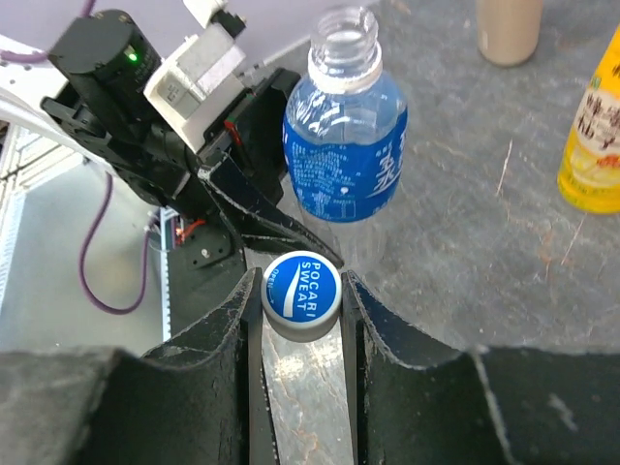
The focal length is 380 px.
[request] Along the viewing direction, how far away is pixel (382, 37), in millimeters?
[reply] Looks like 552 mm.
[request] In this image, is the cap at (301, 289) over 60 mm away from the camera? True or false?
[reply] true
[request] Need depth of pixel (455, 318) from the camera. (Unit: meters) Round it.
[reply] 0.35 m or so.
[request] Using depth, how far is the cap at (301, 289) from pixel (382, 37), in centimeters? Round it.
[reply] Just about 54 cm.
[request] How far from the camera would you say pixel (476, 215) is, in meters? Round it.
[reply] Its depth is about 0.38 m.
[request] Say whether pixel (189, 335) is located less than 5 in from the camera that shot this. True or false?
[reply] true
